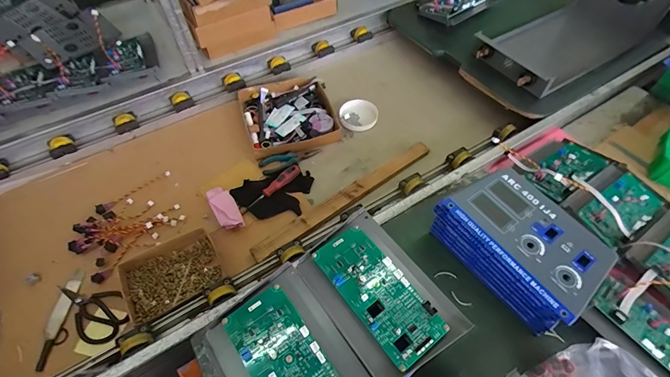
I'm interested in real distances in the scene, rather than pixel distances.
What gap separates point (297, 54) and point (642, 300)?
3.160ft

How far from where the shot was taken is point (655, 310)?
540mm

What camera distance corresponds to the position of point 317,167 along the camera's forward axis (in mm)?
845

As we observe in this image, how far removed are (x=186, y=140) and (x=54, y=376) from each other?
0.54 m

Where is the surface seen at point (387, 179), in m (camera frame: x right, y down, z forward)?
(0.123, -0.022, 0.806)

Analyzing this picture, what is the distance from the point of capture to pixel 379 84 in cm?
100.6

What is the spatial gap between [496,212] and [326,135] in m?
0.46

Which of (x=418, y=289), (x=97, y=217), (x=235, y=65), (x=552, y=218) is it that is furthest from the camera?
(x=235, y=65)

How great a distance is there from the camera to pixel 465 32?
3.266 ft

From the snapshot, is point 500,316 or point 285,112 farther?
point 285,112

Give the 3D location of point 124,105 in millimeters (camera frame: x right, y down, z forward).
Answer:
(-509, -202, 837)

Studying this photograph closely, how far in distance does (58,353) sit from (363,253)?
1.830ft

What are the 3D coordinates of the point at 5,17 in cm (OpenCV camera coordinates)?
(-78.9, -40.8, 82.9)

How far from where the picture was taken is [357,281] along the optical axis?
48.7 centimetres

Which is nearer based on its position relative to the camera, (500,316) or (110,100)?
(500,316)

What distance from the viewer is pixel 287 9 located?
1.04m

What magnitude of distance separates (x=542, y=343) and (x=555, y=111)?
0.56 meters

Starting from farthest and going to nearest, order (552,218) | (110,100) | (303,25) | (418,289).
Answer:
(303,25) > (110,100) > (552,218) > (418,289)

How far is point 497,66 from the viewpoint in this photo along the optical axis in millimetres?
912

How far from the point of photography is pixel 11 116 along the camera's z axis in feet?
2.47

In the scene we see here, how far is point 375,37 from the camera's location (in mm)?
1096

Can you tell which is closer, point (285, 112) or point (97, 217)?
point (97, 217)

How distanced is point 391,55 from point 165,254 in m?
0.83
